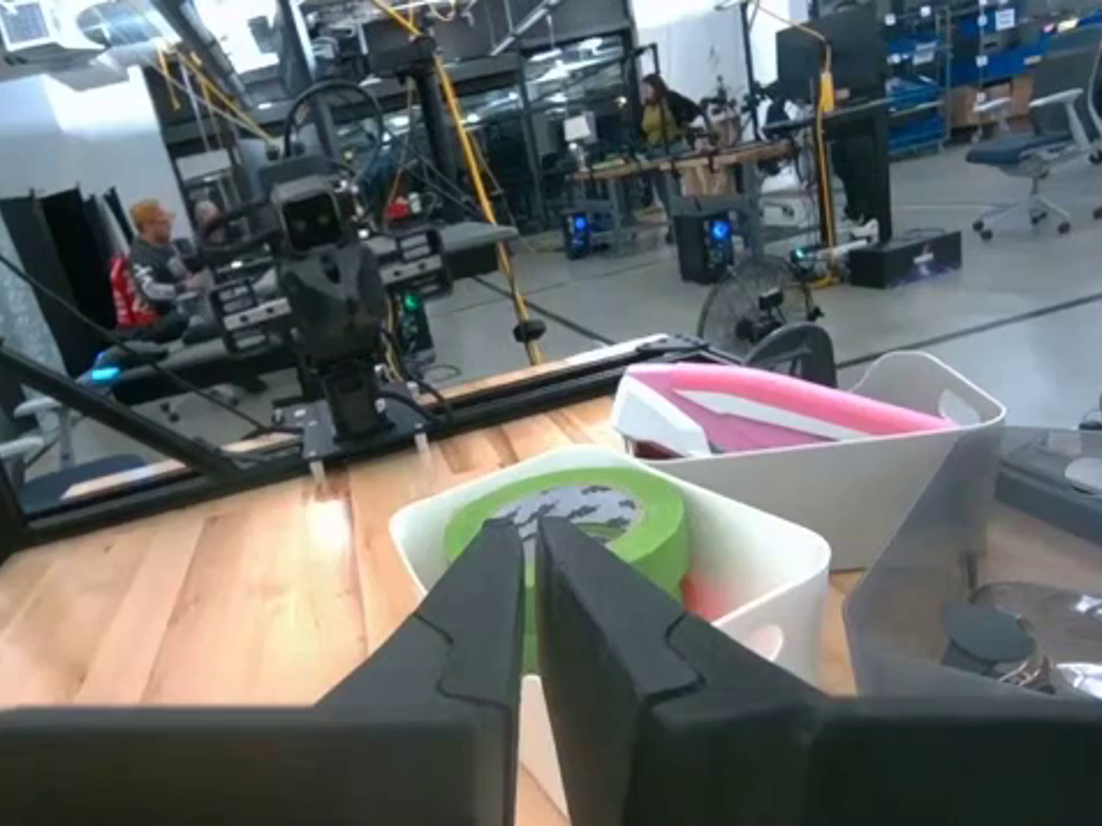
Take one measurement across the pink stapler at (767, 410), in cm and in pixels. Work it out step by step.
True size ≈ 15.9 cm
Edges: (614, 410), (913, 410)
Apparent size = 913 − 614 = 299 px
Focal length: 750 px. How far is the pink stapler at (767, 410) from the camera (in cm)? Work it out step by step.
Distance from the camera = focal length × true size / apparent size = 750 × 15.9 / 299 = 39.9 cm
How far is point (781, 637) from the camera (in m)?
0.28
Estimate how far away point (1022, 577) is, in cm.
37.0
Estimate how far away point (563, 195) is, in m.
4.80
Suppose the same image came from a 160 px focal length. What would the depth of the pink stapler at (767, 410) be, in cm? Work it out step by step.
Distance from the camera = focal length × true size / apparent size = 160 × 15.9 / 299 = 8.5 cm
